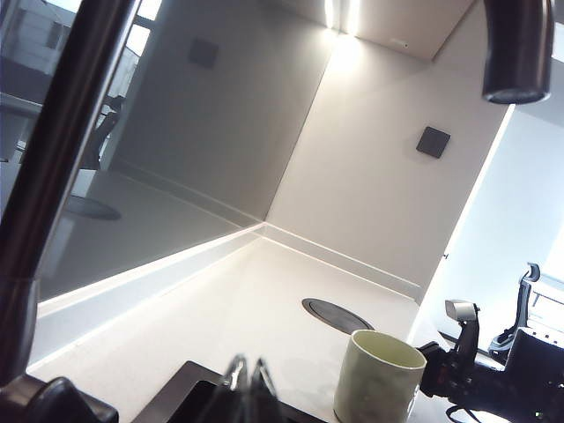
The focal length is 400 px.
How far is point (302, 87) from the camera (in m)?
1.18
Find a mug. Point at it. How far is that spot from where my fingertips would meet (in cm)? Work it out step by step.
Where the fingertips would meet: at (250, 372), depth ≈ 9.5 cm
Mug: at (379, 378), depth ≈ 44.0 cm
Forward = object depth - fingertip depth = 44.0 - 9.5 = 34.5 cm
Right of the fingertips ≈ 10.8 cm
Down from the fingertips ≈ 14.4 cm
Distance = √(forward² + right² + down²) = √(34.5² + 10.8² + 14.4²) = 38.9 cm
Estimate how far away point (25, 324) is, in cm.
19.8
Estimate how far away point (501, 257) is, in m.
3.93
